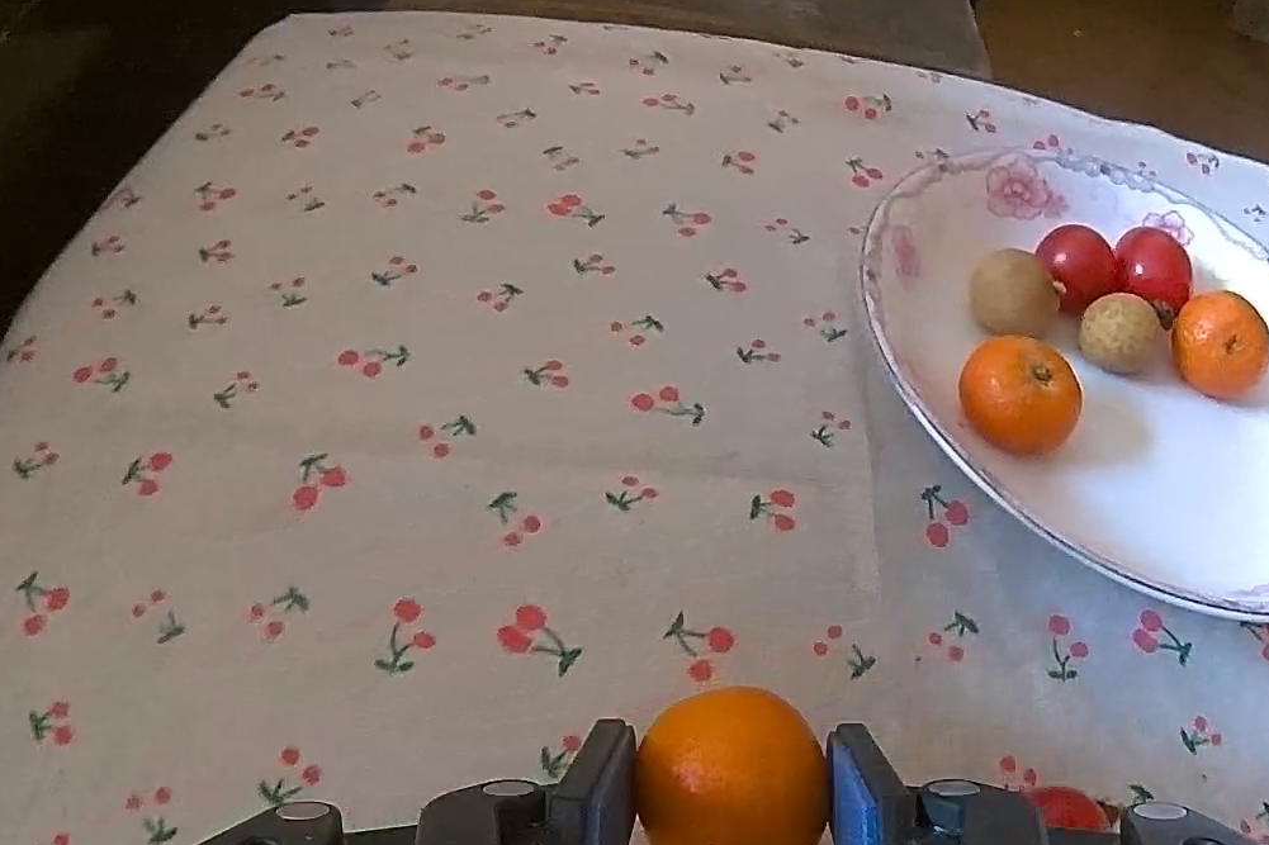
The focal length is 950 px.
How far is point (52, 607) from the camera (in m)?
0.183
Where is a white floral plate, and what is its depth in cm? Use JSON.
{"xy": [1264, 503], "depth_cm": 26.4}
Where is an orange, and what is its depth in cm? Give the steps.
Position in the image: (1018, 389)
Edges: (975, 349), (1064, 438)
Span in pixels = √((1064 − 975)² + (438 − 349)²) = 126 px
True span ≈ 3.5 cm
Distance from the camera = focal length × true span ÷ span in pixels = 950 × 3.5 ÷ 126 = 26.4 cm
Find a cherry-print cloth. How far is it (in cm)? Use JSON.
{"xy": [455, 407], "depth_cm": 23.9}
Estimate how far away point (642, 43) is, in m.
0.358
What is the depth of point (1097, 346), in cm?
27.5
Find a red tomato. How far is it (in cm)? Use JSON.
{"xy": [1074, 257], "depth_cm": 28.2}
